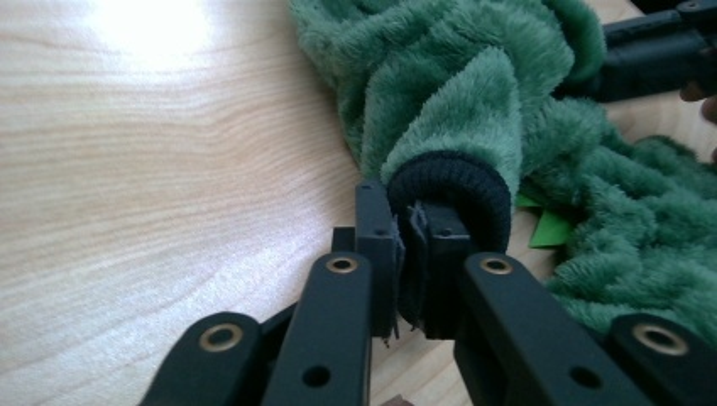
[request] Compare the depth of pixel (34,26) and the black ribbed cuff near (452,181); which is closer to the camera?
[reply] the black ribbed cuff near (452,181)
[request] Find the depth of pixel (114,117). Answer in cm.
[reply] Depth: 11.0 cm.
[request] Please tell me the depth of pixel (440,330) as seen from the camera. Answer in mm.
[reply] Around 83 mm.
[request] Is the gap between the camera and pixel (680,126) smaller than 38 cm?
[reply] Yes
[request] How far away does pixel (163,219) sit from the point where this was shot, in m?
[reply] About 0.102 m.
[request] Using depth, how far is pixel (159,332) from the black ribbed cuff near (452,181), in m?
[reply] They're about 0.080 m apart.
